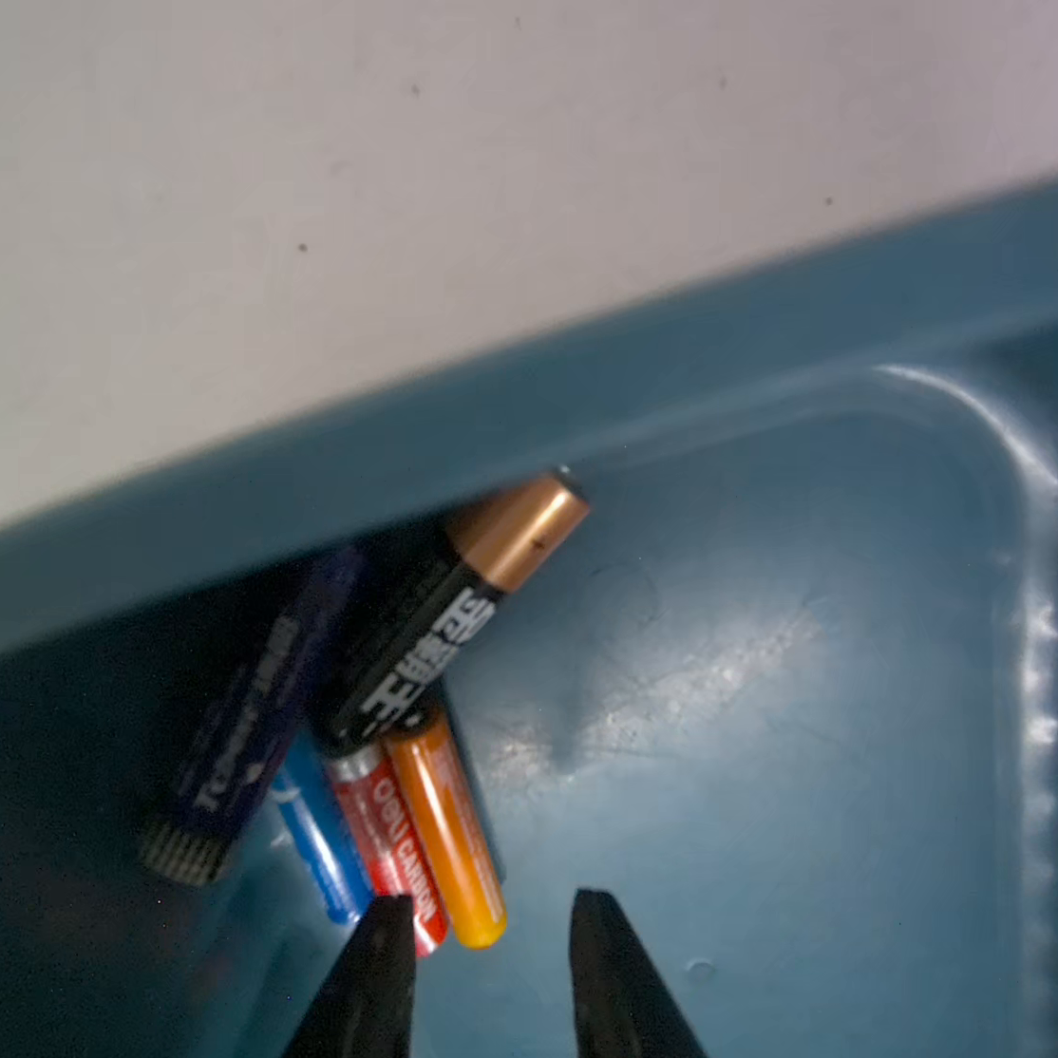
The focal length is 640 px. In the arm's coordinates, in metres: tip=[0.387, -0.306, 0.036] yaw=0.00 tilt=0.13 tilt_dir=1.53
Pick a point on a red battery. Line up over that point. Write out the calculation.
Red battery: pixel (388, 839)
Where the gripper would land: (499, 813)
Error right in the picture ≈ -0.020 m
Error up in the picture ≈ -0.002 m
Picture right, in the arm's axes = (cos(yaw), sin(yaw)) = (cos(0.00), sin(0.00)) = (1.000, 0.000)
Picture up, in the arm's axes = (-sin(yaw), cos(yaw)) = (0.000, 1.000)
Move = error right × picture right + error up × picture up = -0.020 × (1.000, 0.000) + (-0.002) × (0.000, 1.000) = (-0.020, -0.002) m
Target = tip + move = (0.387, -0.306) + (-0.020, -0.002) = (0.367, -0.308) m
Distance to move = √((-0.020)² + (-0.002)²) = 0.02010 m
Lined up before the move (within 0.02 m)? 0.02010 ≥ 0.02, so no
